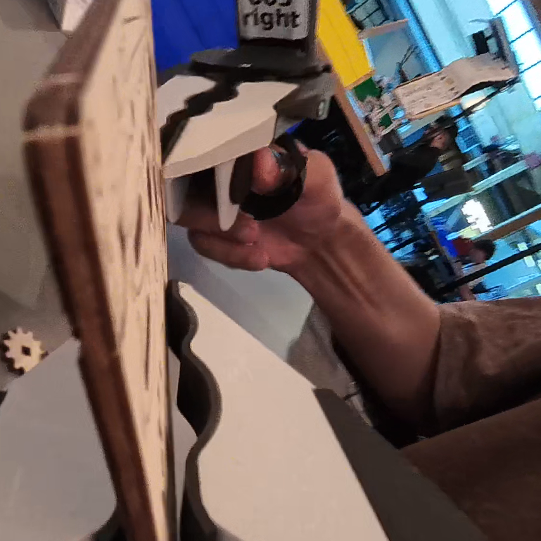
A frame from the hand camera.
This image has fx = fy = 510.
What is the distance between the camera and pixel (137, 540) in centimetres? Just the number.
6.6

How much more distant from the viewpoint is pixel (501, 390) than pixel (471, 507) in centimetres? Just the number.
6.9

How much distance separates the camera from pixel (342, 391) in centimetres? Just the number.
135.7

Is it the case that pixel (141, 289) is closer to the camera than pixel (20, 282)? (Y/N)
Y

